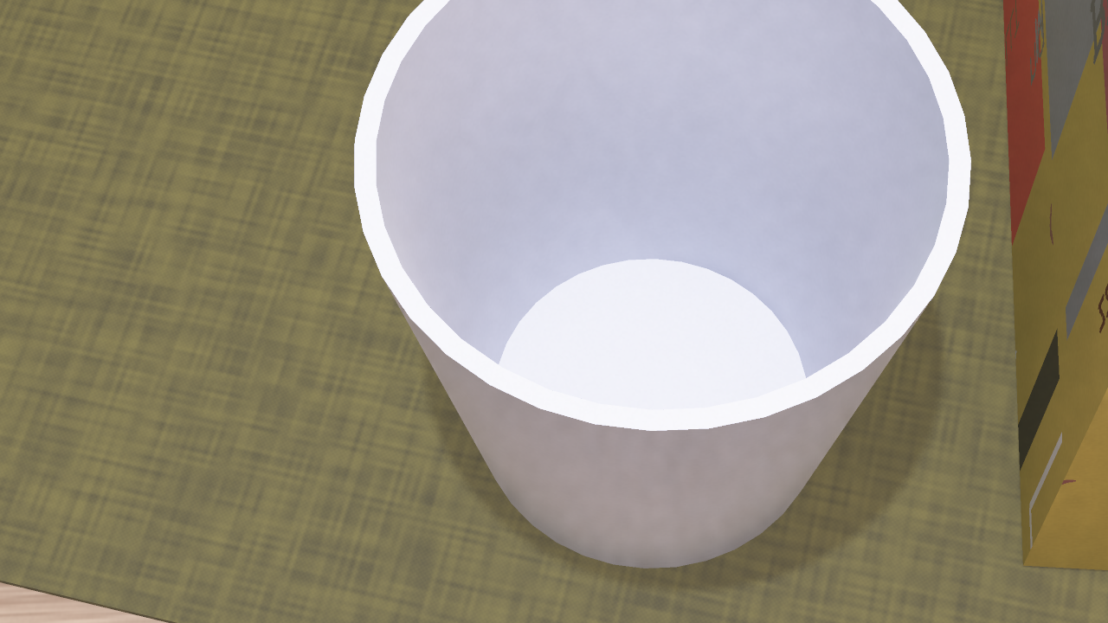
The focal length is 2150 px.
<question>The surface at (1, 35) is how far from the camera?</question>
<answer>Approx. 41.1 centimetres</answer>
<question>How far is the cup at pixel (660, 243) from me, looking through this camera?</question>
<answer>Approx. 37.7 centimetres</answer>
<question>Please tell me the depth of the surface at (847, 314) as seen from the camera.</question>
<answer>Approx. 34.4 centimetres</answer>
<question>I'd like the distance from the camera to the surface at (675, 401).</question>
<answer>Approx. 36.8 centimetres</answer>
